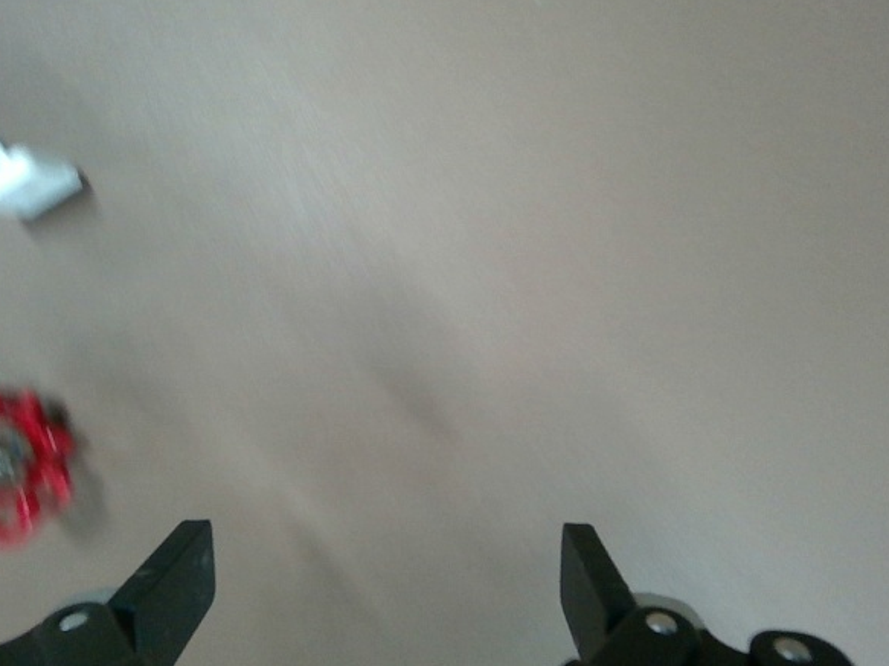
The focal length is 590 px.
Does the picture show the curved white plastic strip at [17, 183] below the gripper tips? No.
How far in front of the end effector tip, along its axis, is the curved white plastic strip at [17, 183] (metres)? Along the tool axis, the curved white plastic strip at [17, 183] sits beyond the tool tip by 0.036 metres.
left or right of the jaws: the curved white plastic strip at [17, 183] To grasp the curved white plastic strip at [17, 183], the jaws have to slide left.
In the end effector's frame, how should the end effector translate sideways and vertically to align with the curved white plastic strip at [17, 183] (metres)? Aligning the claw with the curved white plastic strip at [17, 183] in the end effector's frame takes 0.123 metres to the left and 0.108 metres up.
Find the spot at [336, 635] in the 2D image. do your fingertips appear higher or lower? The fingertips are higher in the 2D image.
